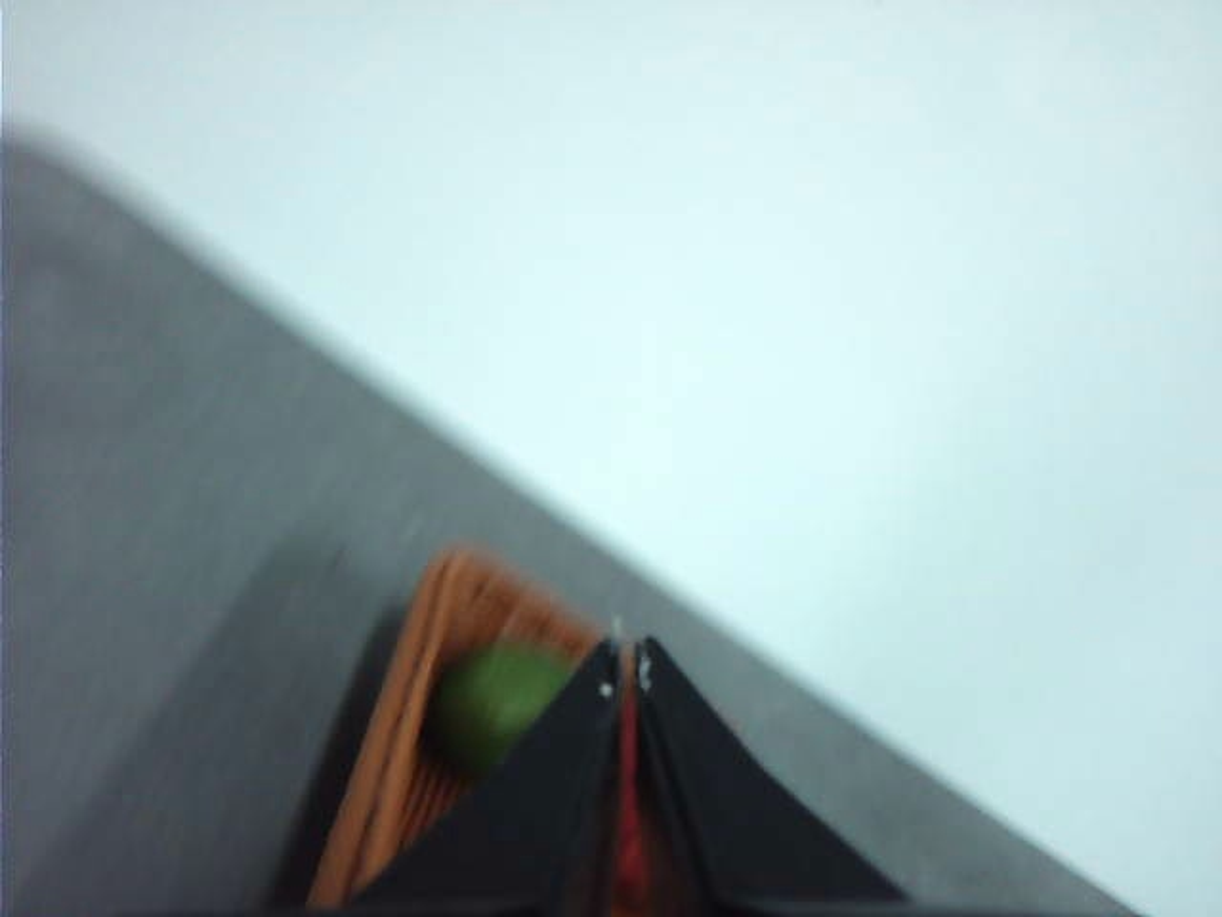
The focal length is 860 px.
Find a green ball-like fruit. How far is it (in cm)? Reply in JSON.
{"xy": [493, 700], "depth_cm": 35.1}
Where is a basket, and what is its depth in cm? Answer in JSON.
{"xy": [413, 707], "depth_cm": 28.3}
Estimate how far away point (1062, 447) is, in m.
0.752
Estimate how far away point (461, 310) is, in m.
0.702
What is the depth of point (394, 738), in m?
0.268
